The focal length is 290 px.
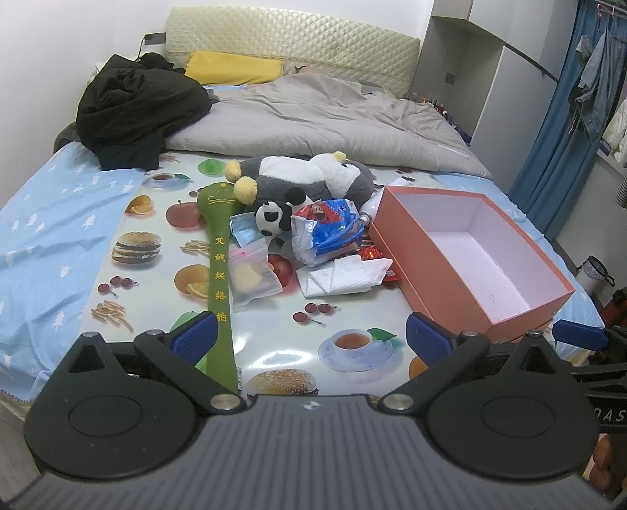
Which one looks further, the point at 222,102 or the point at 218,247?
the point at 222,102

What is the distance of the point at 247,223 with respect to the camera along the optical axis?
0.54 meters

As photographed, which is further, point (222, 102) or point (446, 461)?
point (222, 102)

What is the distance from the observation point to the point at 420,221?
64.2 cm

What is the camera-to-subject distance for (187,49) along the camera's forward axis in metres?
1.57

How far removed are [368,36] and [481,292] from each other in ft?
6.46

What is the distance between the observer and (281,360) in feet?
1.23

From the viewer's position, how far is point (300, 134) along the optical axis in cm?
80.9

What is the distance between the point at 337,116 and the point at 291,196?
0.66 m

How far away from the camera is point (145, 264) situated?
450mm

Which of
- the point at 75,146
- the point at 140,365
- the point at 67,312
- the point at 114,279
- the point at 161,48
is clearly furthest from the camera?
the point at 161,48

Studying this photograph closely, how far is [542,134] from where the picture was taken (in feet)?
5.97

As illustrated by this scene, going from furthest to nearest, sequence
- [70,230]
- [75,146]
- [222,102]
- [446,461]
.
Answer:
[222,102]
[75,146]
[70,230]
[446,461]

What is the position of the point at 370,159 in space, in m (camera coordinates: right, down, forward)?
(0.180, -0.272, 0.879)

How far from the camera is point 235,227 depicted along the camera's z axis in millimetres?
529

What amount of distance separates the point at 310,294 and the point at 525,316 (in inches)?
13.41

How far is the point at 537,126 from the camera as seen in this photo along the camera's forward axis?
5.938ft

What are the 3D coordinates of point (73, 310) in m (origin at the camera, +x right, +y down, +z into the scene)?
(-0.378, 0.101, 0.338)

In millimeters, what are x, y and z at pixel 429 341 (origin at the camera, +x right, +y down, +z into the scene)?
(49, 40, 113)

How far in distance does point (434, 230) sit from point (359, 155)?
0.34 meters

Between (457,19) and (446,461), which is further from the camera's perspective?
(457,19)

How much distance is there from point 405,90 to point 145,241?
2166 millimetres

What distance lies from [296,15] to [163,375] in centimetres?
219.6
